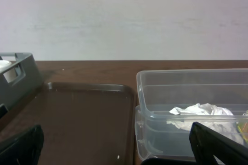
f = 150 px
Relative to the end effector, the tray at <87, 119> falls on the left.
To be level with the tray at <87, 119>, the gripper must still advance 0.195 meters.
